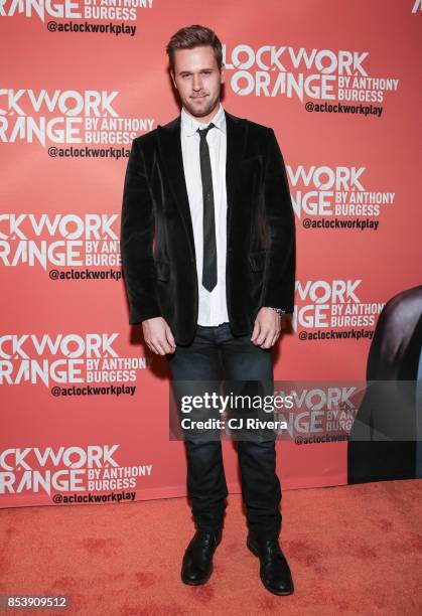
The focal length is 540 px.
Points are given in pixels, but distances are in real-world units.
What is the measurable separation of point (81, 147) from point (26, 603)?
201 cm

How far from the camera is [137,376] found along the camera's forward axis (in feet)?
9.39

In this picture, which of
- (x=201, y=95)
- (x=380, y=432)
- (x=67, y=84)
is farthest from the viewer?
(x=380, y=432)

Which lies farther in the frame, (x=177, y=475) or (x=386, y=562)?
(x=177, y=475)

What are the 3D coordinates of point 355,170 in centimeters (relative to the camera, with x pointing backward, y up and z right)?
(-288, 73, 77)

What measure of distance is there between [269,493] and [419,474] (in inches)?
53.1

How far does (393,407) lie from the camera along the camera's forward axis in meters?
3.12

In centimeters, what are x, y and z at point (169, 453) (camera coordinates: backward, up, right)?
(-295, -80, -23)

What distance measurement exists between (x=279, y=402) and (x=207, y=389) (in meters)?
0.95

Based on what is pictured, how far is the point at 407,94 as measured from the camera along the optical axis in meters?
2.88

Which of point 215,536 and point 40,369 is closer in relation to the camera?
point 215,536

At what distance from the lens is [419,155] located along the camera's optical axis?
9.66 feet

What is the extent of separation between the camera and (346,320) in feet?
9.83

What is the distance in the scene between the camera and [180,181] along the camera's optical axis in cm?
208

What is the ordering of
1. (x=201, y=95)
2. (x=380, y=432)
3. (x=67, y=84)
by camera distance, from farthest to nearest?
1. (x=380, y=432)
2. (x=67, y=84)
3. (x=201, y=95)

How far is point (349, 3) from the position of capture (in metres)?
2.74

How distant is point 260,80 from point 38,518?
248 cm

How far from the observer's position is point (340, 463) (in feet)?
10.2

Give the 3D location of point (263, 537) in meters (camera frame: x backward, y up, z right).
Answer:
(-2.20, -0.94, 0.21)

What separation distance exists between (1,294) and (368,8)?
2.37 metres

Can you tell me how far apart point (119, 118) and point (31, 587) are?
83.9 inches

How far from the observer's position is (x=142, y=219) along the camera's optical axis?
2.15 meters

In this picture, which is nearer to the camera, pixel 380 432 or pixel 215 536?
pixel 215 536
